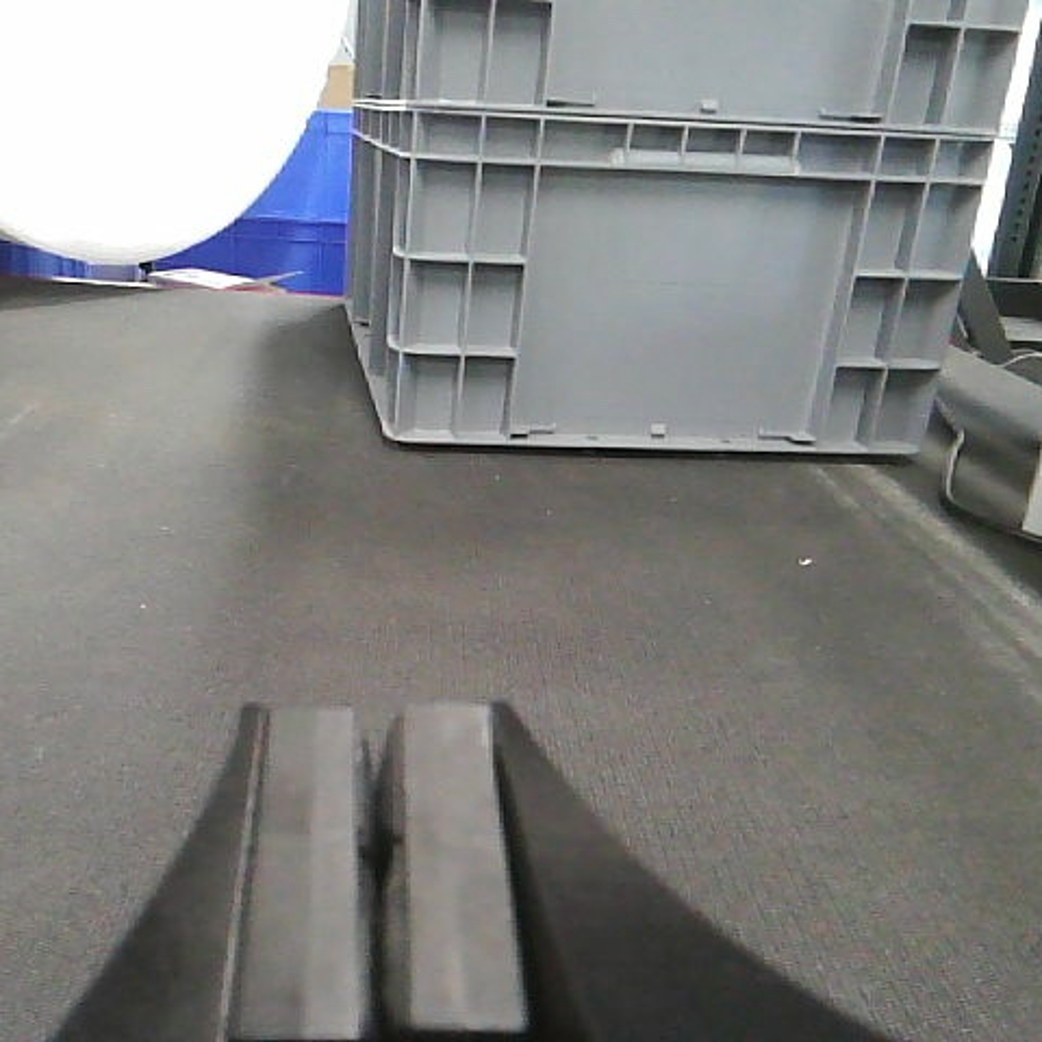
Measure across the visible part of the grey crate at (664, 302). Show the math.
Real size ≈ 22.0 cm
Edge pixels: (656, 448), (674, 125)
Apparent size = √((674 - 656)² + (448 - 125)²) = 324 px
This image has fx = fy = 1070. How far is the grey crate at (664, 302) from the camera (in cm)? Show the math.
Depth = focal length × real size / apparent size = 1070 × 22.0 / 324 = 72.7 cm
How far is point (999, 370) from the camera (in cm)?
109.4
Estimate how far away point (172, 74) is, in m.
1.188
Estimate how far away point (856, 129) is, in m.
0.699
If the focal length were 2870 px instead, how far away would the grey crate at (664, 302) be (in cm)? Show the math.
Depth = focal length × real size / apparent size = 2870 × 22.0 / 324 = 194.9 cm
